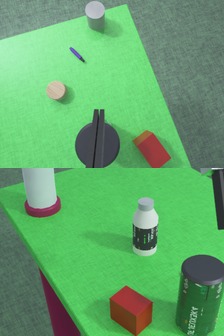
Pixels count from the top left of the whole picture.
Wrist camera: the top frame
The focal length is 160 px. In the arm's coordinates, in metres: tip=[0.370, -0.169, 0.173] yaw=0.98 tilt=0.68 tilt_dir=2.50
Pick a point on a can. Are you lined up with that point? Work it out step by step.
Can: pixel (109, 143)
Spot straight below the gripper: (102, 114)
Offset right in the picture ≈ 0.011 m
Offset up in the picture ≈ -0.040 m
Picture right, in the arm's axes = (cos(yaw), sin(yaw)) = (cos(0.98), sin(0.98)) = (0.557, 0.830)
Picture up, in the arm's axes = (-sin(yaw), cos(yaw)) = (-0.830, 0.557)
Move = offset right * picture right + offset up * picture up = 0.011 * (0.557, 0.830) + (-0.040) * (-0.830, 0.557) = (0.039, -0.013) m
Target = tip + move = (0.370, -0.169) + (0.039, -0.013) = (0.409, -0.182) m
Distance to move = sqrt(0.039^2 + (-0.013)^2) = 0.041 m
Lined up (within 0.02 m)? 0.041 >= 0.02, so no
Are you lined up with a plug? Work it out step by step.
Plug: pixel (76, 54)
Spot straight below the gripper: (102, 114)
Offset right in the picture ≈ -0.061 m
Offset up in the picture ≈ 0.136 m
Picture right, in the arm's axes = (cos(yaw), sin(yaw)) = (cos(0.98), sin(0.98)) = (0.557, 0.830)
Picture up, in the arm's axes = (-sin(yaw), cos(yaw)) = (-0.830, 0.557)
Move = offset right * picture right + offset up * picture up = -0.061 * (0.557, 0.830) + 0.136 * (-0.830, 0.557) = (-0.147, 0.025) m
Target = tip + move = (0.370, -0.169) + (-0.147, 0.025) = (0.223, -0.144) m
Distance to move = sqrt((-0.147)^2 + 0.025^2) = 0.149 m
Lined up (within 0.02 m)? 0.149 >= 0.02, so no
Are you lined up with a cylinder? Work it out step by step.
Cylinder: pixel (56, 90)
Spot straight below the gripper: (102, 114)
Offset right in the picture ≈ -0.097 m
Offset up in the picture ≈ 0.049 m
Picture right, in the arm's axes = (cos(yaw), sin(yaw)) = (cos(0.98), sin(0.98)) = (0.557, 0.830)
Picture up, in the arm's axes = (-sin(yaw), cos(yaw)) = (-0.830, 0.557)
Move = offset right * picture right + offset up * picture up = -0.097 * (0.557, 0.830) + 0.049 * (-0.830, 0.557) = (-0.095, -0.053) m
Target = tip + move = (0.370, -0.169) + (-0.095, -0.053) = (0.275, -0.222) m
Distance to move = sqrt((-0.095)^2 + (-0.053)^2) = 0.109 m
Lined up (within 0.02 m)? 0.109 >= 0.02, so no
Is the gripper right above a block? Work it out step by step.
Block: pixel (151, 149)
Spot straight below the gripper: (102, 114)
Offset right in the picture ≈ 0.093 m
Offset up in the picture ≈ -0.064 m
Picture right, in the arm's axes = (cos(yaw), sin(yaw)) = (cos(0.98), sin(0.98)) = (0.557, 0.830)
Picture up, in the arm's axes = (-sin(yaw), cos(yaw)) = (-0.830, 0.557)
Move = offset right * picture right + offset up * picture up = 0.093 * (0.557, 0.830) + (-0.064) * (-0.830, 0.557) = (0.105, 0.042) m
Target = tip + move = (0.370, -0.169) + (0.105, 0.042) = (0.475, -0.127) m
Distance to move = sqrt(0.105^2 + 0.042^2) = 0.113 m
Lined up (within 0.02 m)? 0.113 >= 0.02, so no
